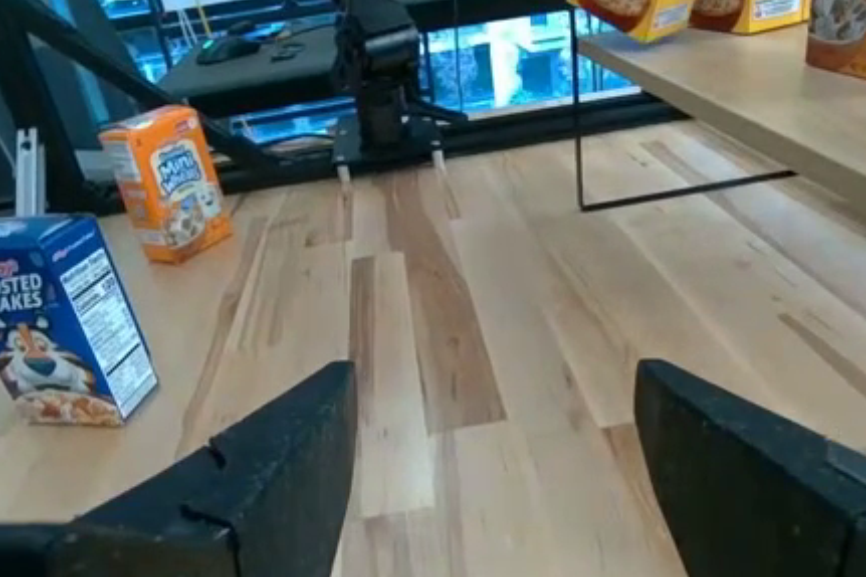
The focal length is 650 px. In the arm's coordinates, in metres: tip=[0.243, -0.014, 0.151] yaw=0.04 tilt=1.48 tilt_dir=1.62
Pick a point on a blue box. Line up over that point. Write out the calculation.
Blue box: at (31, 272)
Going straight down, the gripper lands: below the image
Gap right in the image ≈ -0.238 m
Gap up in the image ≈ 0.220 m
Image right, in the arm's axes = (cos(yaw), sin(yaw)) = (cos(0.04), sin(0.04)) = (0.999, 0.040)
Image up, in the arm's axes = (-sin(yaw), cos(yaw)) = (-0.040, 0.999)
Move = gap right · image right + gap up · image up = -0.238 · (0.999, 0.040) + 0.220 · (-0.040, 0.999) = (-0.247, 0.210) m
Goal = tip + move = (0.243, -0.014) + (-0.247, 0.210) = (-0.004, 0.196) m
Length of the move = √((-0.247)² + 0.210²) = 0.324 m
Lined up already (within 0.02 m)? 0.324 ≥ 0.02, so no
